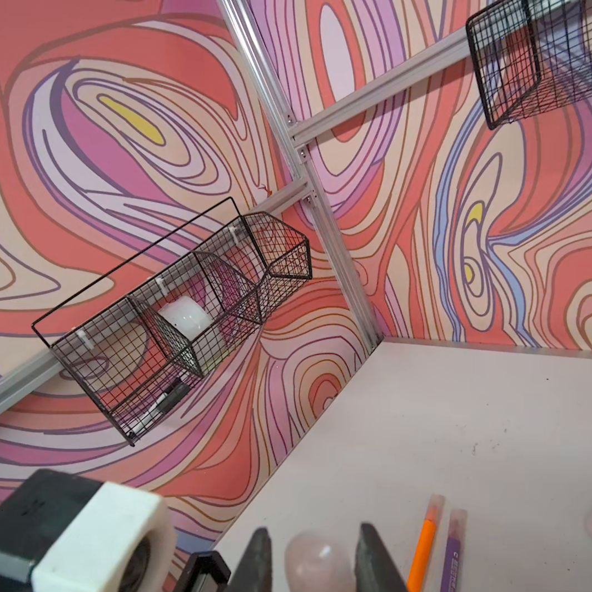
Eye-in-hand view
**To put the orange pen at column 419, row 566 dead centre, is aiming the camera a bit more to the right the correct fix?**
Yes

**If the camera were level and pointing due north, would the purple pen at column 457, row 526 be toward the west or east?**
East

